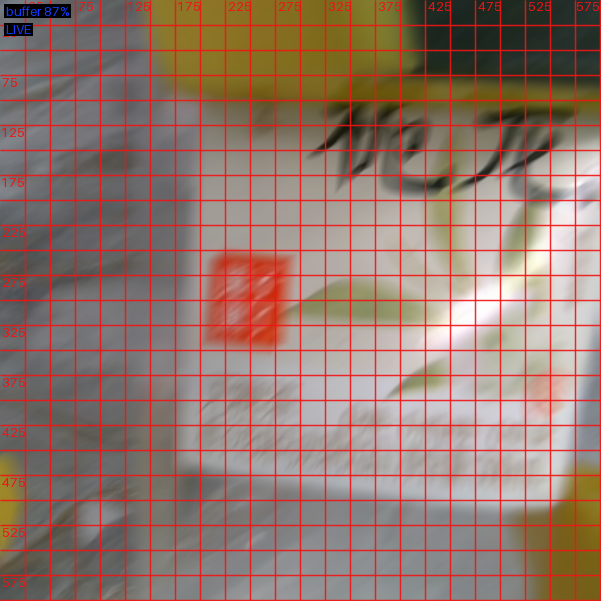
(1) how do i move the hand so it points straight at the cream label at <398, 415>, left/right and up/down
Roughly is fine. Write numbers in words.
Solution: Right two centimetres and up three centimetres
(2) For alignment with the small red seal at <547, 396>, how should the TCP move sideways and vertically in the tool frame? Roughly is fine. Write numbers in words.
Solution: Right four centimetres and up three centimetres
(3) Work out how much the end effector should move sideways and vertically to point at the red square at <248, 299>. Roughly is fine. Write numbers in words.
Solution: Left zero centimetres and up four centimetres
